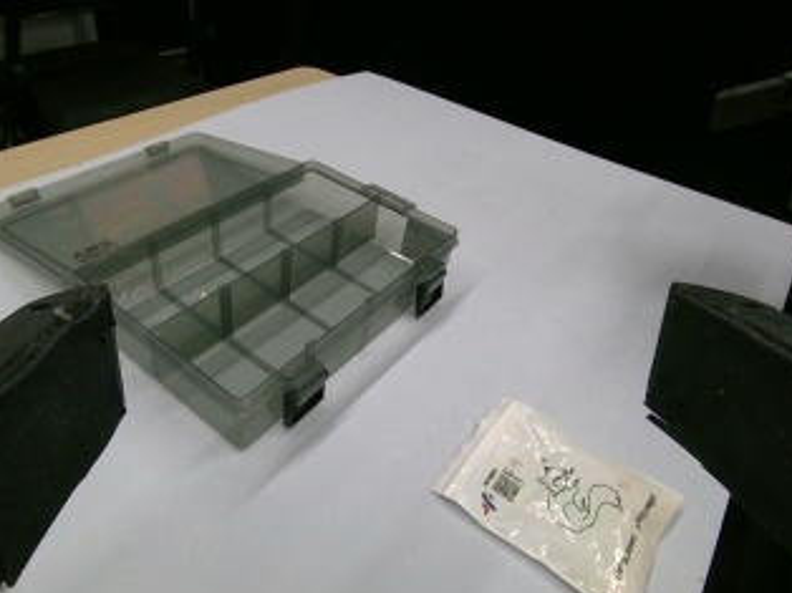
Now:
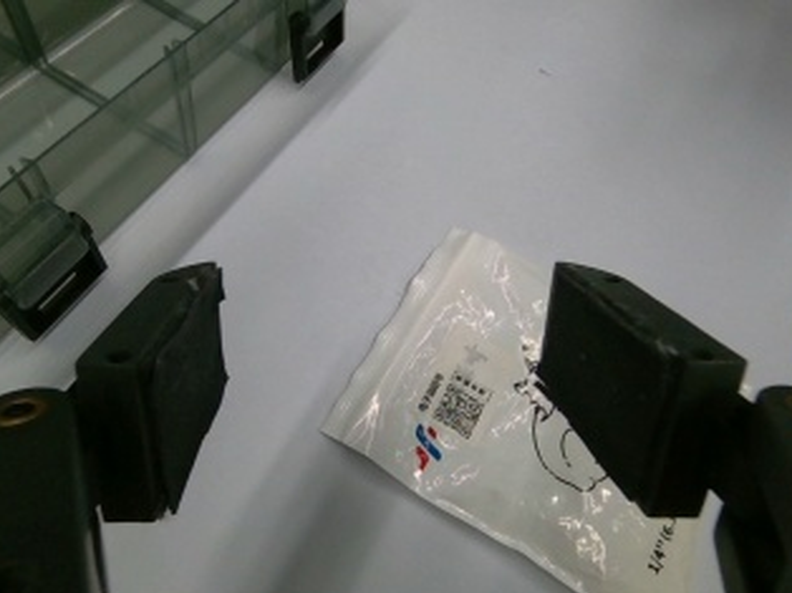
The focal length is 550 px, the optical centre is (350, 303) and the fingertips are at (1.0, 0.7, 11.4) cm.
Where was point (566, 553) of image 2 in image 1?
[569, 564]
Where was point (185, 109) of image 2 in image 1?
[365, 328]
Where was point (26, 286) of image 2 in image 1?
[302, 395]
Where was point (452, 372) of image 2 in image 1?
[502, 469]
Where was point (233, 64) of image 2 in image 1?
[387, 307]
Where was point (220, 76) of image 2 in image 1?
[381, 313]
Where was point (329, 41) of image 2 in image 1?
[434, 297]
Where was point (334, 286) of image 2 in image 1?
[437, 420]
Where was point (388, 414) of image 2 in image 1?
[467, 485]
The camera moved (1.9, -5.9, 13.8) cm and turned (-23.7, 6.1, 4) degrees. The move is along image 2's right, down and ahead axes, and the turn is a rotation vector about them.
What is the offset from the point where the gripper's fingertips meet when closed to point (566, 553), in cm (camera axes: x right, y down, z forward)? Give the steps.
In image 1: (569, 564)
Lens distortion: small
With the camera's turn undone = (569, 564) rotated by (23.7, -6.1, -4) degrees = (495, 303)
Shift in y = 303 − 553 = -250 px
Pixels from centre = 303 − 303 = 0 px
Depth = (focal length × move down − pixels from centre × move ahead) ÷ shift = (550 × (-5.9) − 0 × 13.8) ÷ (-250) = (-3245 − 0) ÷ (-250) = -3245 ÷ (-250) = 13.0 cm
Right of the camera = (x − centre x) × depth ÷ focal length = (566 − 350) × 13.0 ÷ 550 = 5.1 cm
Down from the camera = (y − centre y) × depth ÷ focal length = (553 − 303) × 13.0 ÷ 550 = 5.9 cm
From the fingertips = (right, down, depth) − fingertips = (5.1, 5.9, 13.0) − (1.0, 0.7, 11.4) = (4.1, 5.2, 1.6) cm
Between the fingers? no
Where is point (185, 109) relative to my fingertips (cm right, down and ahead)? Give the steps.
In image 1: (365, 328)
Lens distortion: small
With the camera's turn undone = (365, 328) rotated by (23.7, -6.1, -4) degrees = (298, 91)
Shift in x = 298 − 185 = 113 px
Pixels from centre = 298 − 350 = -52 px
Depth = (focal length × move right − pixels from centre × move ahead) ÷ shift = (550 × 1.9 − (-52) × 13.8) ÷ 113 = (1045 − (-717.6)) ÷ 113 = 1762.6 ÷ 113 = 15.6 cm
Right of the camera = (x − centre x) × depth ÷ focal length = (185 − 350) × 15.6 ÷ 550 = -4.7 cm
Down from the camera = (y − centre y) × depth ÷ focal length = (109 − 303) × 15.6 ÷ 550 = -5.5 cm
From the fingertips = (right, down, depth) − fingertips = (-4.7, -5.5, 15.6) − (1.0, 0.7, 11.4) = (-5.7, -6.2, 4.2) cm
Between the fingers? no
